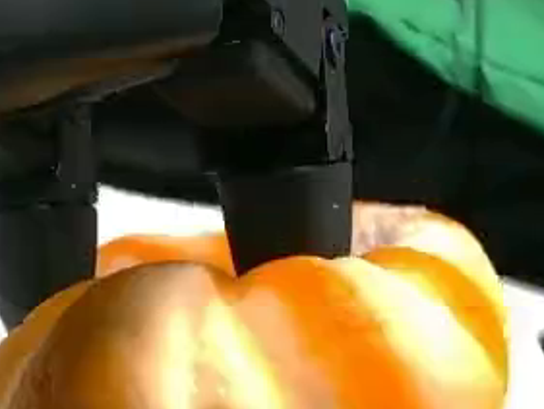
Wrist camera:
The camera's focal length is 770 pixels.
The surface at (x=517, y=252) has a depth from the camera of 33 inches.
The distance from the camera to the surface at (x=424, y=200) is 31 inches.
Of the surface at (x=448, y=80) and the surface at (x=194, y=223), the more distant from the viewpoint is the surface at (x=448, y=80).
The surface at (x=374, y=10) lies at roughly 29 inches from the camera.
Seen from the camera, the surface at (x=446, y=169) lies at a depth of 31 inches.
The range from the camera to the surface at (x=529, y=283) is 33 inches.
